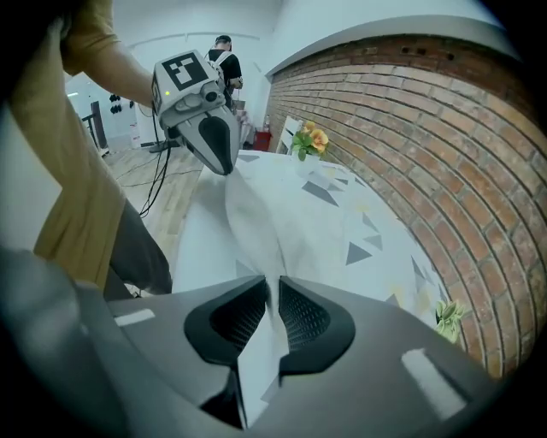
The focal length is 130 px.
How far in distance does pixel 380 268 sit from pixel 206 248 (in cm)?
31.1

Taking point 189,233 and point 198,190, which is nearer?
point 189,233

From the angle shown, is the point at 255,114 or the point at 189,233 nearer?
the point at 189,233

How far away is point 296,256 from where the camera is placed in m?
0.188

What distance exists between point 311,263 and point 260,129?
7.041 ft

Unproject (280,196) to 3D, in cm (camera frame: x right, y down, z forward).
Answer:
(1.4, -3.9, 28.6)

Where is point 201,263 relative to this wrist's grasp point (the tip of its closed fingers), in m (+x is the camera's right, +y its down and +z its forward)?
(-0.088, 0.011, 0.042)

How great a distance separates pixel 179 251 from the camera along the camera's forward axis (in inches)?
6.05

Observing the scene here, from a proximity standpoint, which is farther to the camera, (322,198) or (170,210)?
(170,210)

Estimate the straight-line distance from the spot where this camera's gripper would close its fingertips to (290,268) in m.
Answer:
0.075

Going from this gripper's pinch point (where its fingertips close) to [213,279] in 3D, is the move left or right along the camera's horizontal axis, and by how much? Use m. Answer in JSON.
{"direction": "left", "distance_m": 0.068}

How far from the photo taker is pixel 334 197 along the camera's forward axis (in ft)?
1.117

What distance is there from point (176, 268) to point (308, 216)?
24.3 cm

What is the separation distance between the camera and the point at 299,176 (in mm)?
379

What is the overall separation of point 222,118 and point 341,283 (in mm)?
317

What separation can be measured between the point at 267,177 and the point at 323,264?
247 mm

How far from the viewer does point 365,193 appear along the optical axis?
0.416 m

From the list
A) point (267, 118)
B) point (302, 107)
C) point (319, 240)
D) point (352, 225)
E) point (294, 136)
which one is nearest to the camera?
point (319, 240)

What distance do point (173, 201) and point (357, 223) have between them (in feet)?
4.857

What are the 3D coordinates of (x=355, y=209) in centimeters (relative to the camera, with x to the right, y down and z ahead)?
(22.7, -1.3, 32.4)

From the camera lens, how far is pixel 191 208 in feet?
0.684

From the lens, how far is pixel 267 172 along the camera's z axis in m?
0.352

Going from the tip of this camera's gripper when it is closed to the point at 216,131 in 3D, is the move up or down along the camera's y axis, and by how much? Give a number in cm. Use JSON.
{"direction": "up", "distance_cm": 19.5}

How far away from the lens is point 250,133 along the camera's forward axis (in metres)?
2.019

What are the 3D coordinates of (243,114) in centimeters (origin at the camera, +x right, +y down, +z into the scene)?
(-48.5, -154.6, 168.1)

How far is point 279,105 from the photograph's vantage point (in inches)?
53.91

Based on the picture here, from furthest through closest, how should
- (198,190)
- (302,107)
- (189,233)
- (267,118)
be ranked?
(267,118) → (302,107) → (198,190) → (189,233)
